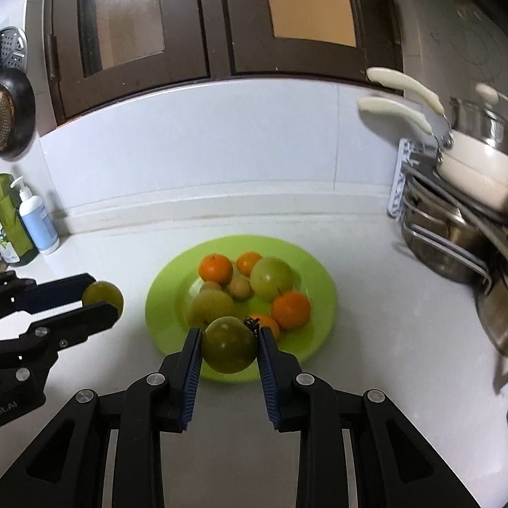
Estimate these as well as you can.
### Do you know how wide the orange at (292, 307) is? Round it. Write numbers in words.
Four centimetres

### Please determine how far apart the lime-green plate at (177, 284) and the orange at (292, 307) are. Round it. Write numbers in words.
Fifteen centimetres

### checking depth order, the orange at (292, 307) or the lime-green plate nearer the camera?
The orange

